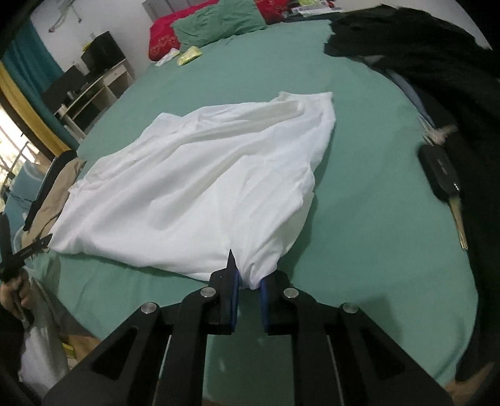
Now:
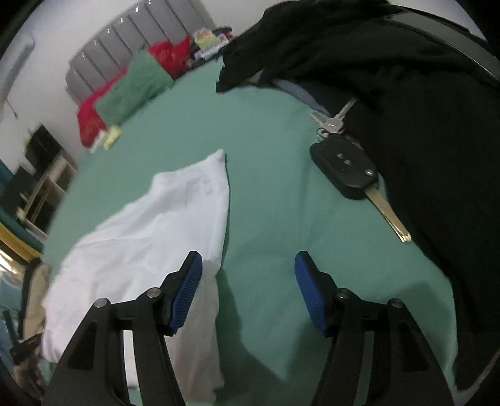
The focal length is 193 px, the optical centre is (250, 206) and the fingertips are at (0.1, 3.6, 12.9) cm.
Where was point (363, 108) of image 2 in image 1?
[459, 137]
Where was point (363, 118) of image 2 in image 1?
[457, 143]
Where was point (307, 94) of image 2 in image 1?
[418, 98]
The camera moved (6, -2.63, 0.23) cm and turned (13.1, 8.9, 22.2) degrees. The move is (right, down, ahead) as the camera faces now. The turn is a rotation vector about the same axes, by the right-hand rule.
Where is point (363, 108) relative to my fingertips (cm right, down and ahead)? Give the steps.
In image 1: (459, 137)
Lens distortion: too large to triangulate
Depth by eye ~ 14.8 cm
Right of the camera ~ 11.2 cm
Down from the camera ~ -9.7 cm
Offset = (right, down, depth) - fingertips = (11.2, -9.7, 14.8) - (0.1, 3.6, 12.9) = (11.1, -13.3, 1.9) cm
Between the fingers? no
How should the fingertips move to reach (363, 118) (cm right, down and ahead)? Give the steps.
In image 1: (457, 143)
Lens distortion: too large to triangulate
Depth by eye ~ 14.6 cm
Right of the camera ~ 10.7 cm
Down from the camera ~ -8.3 cm
Offset = (right, down, depth) - fingertips = (10.7, -8.3, 14.6) - (0.1, 3.6, 12.9) = (10.6, -11.9, 1.7) cm
Between the fingers? no
